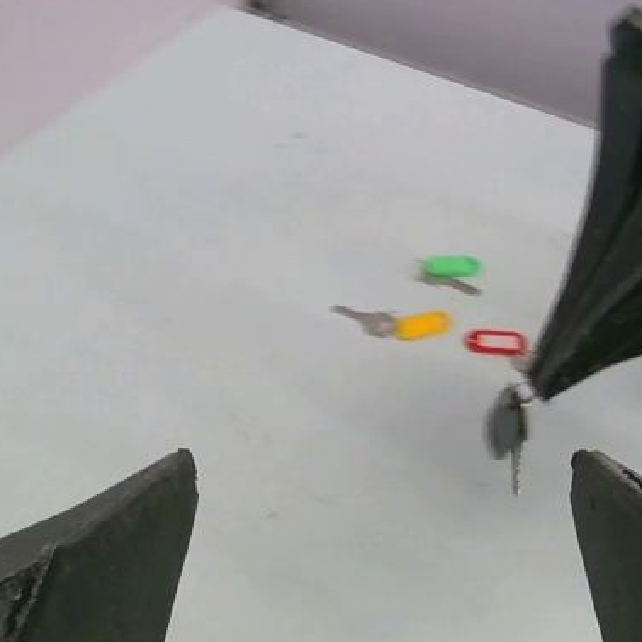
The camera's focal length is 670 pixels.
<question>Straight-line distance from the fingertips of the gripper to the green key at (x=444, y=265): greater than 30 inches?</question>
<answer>no</answer>
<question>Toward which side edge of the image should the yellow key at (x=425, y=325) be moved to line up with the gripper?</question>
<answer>left</answer>
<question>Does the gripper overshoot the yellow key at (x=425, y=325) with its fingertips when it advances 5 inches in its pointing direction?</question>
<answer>no</answer>
